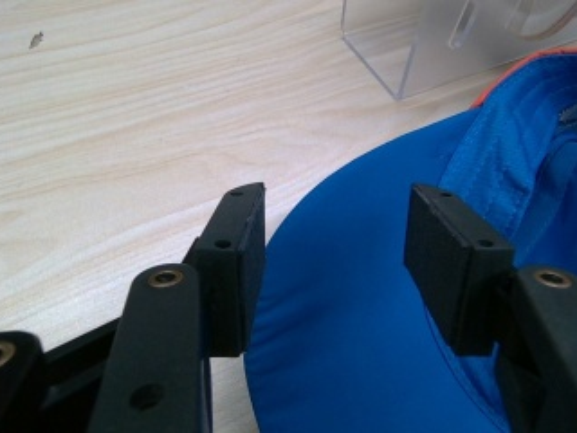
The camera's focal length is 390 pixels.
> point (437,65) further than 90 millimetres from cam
yes
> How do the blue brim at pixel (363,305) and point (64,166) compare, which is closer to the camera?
the blue brim at pixel (363,305)
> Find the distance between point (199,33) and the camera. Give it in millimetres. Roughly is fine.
244 millimetres
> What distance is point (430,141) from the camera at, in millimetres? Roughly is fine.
132 millimetres
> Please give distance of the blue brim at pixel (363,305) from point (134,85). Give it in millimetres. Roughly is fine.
173 millimetres
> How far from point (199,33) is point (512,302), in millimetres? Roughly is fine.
238 millimetres
